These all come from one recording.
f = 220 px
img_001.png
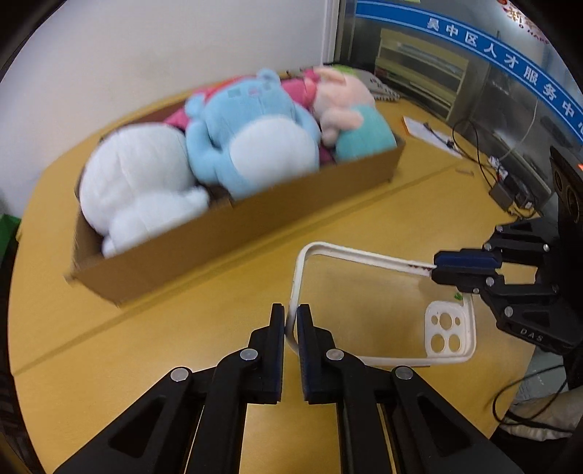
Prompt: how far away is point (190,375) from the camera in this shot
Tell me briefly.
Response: Its depth is about 0.061 metres.

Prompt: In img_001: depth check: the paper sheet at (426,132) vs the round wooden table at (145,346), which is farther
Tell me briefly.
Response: Farther: the paper sheet

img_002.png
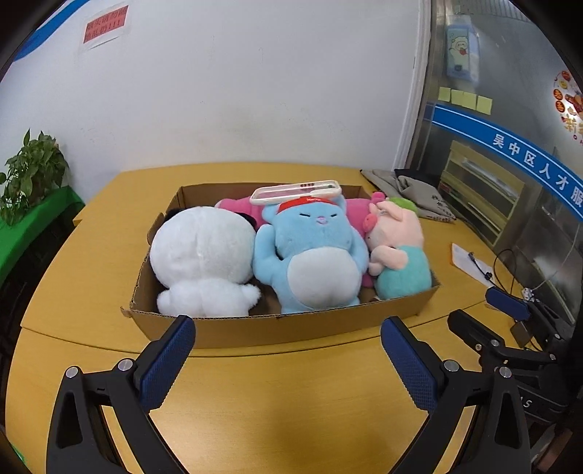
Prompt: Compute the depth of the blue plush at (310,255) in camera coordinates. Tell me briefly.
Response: Somewhere near 0.277 metres.

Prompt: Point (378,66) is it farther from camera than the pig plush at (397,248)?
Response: yes

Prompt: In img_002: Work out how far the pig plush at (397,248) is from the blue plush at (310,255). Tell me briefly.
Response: The distance is about 0.140 metres.

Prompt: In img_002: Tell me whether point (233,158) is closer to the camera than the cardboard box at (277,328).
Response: no

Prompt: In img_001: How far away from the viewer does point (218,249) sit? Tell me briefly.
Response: Around 0.223 metres.

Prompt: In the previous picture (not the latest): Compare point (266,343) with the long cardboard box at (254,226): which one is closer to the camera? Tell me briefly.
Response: Point (266,343) is closer to the camera.

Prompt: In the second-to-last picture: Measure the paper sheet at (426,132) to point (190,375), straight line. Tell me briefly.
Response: The distance is about 0.682 metres.

